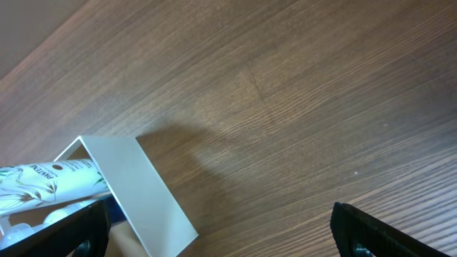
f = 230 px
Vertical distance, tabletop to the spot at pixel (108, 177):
8.7 centimeters
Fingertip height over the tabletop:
22.8 centimeters
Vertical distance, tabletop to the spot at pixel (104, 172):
8.8 centimeters
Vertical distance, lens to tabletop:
32.1 centimeters
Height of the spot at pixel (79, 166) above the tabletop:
10.2 centimeters
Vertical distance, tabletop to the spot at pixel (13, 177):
16.6 centimeters
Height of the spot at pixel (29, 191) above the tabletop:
15.7 centimeters
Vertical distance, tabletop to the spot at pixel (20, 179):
16.2 centimeters
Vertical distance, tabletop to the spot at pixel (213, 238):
0.0 centimeters
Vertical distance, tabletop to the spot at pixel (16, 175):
16.3 centimeters
